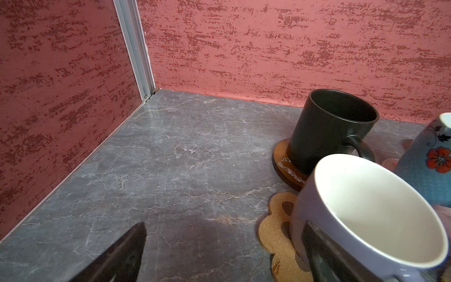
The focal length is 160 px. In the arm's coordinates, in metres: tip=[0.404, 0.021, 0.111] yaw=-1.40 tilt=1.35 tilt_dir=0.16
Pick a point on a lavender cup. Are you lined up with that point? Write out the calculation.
Lavender cup: pixel (366, 209)
Spot straight below the gripper: (217, 278)
Error right in the picture ≈ 0.143 m
Error up in the picture ≈ 0.037 m
Picture right, in the arm's axes = (cos(yaw), sin(yaw)) = (cos(-1.40), sin(-1.40)) = (0.170, -0.985)
Picture up, in the arm's axes = (-sin(yaw), cos(yaw)) = (0.985, 0.170)
Move = error right × picture right + error up × picture up = 0.143 × (0.170, -0.985) + 0.037 × (0.985, 0.170) = (0.061, -0.135) m
New position = tip + move = (0.404, 0.021) + (0.061, -0.135) = (0.465, -0.114) m
Length of the move = √(0.061² + (-0.135)²) = 0.148 m
Lined up (within 0.02 m)? 0.148 ≥ 0.02, so no
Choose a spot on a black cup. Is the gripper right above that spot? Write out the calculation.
Black cup: pixel (329, 131)
Spot straight below the gripper: (217, 278)
Error right in the picture ≈ 0.130 m
Error up in the picture ≈ 0.112 m
Picture right, in the arm's axes = (cos(yaw), sin(yaw)) = (cos(-1.40), sin(-1.40)) = (0.170, -0.985)
Picture up, in the arm's axes = (-sin(yaw), cos(yaw)) = (0.985, 0.170)
Move = error right × picture right + error up × picture up = 0.130 × (0.170, -0.985) + 0.112 × (0.985, 0.170) = (0.132, -0.109) m
New position = tip + move = (0.404, 0.021) + (0.132, -0.109) = (0.536, -0.088) m
Length of the move = √(0.132² + (-0.109)²) = 0.171 m
Lined up (within 0.02 m)? 0.171 ≥ 0.02, so no
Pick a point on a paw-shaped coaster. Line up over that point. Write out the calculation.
Paw-shaped coaster: pixel (273, 229)
Spot straight below the gripper: (217, 278)
Error right in the picture ≈ 0.066 m
Error up in the picture ≈ 0.041 m
Picture right, in the arm's axes = (cos(yaw), sin(yaw)) = (cos(-1.40), sin(-1.40)) = (0.170, -0.985)
Picture up, in the arm's axes = (-sin(yaw), cos(yaw)) = (0.985, 0.170)
Move = error right × picture right + error up × picture up = 0.066 × (0.170, -0.985) + 0.041 × (0.985, 0.170) = (0.052, -0.058) m
New position = tip + move = (0.404, 0.021) + (0.052, -0.058) = (0.456, -0.037) m
Length of the move = √(0.052² + (-0.058)²) = 0.078 m
Lined up already (within 0.02 m)? 0.078 ≥ 0.02, so no
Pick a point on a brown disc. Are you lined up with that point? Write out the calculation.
Brown disc: pixel (284, 158)
Spot straight below the gripper: (217, 278)
Error right in the picture ≈ 0.108 m
Error up in the picture ≈ 0.143 m
Picture right, in the arm's axes = (cos(yaw), sin(yaw)) = (cos(-1.40), sin(-1.40)) = (0.170, -0.985)
Picture up, in the arm's axes = (-sin(yaw), cos(yaw)) = (0.985, 0.170)
Move = error right × picture right + error up × picture up = 0.108 × (0.170, -0.985) + 0.143 × (0.985, 0.170) = (0.159, -0.082) m
New position = tip + move = (0.404, 0.021) + (0.159, -0.082) = (0.563, -0.061) m
Length of the move = √(0.159² + (-0.082)²) = 0.179 m
Lined up (within 0.02 m)? 0.179 ≥ 0.02, so no
